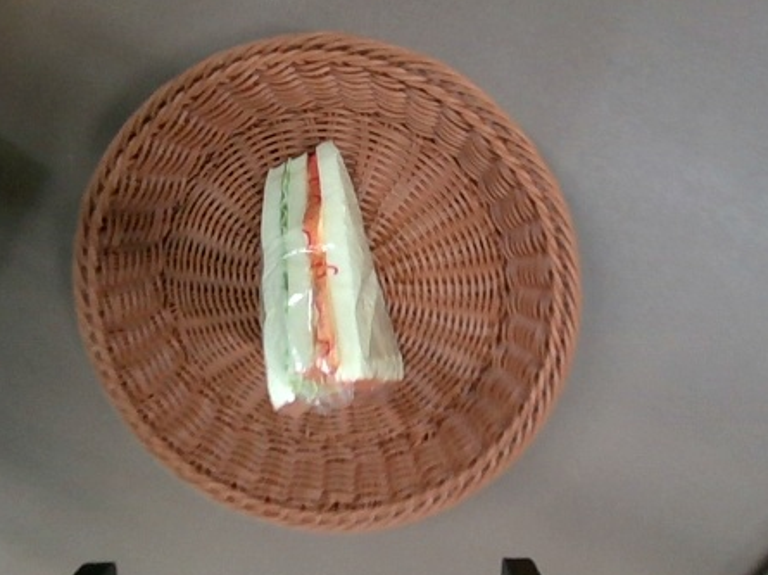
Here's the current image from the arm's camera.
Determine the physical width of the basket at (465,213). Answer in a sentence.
I'd put it at 29.2 centimeters.
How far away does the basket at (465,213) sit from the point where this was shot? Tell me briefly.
Somewhere near 41.3 centimeters.
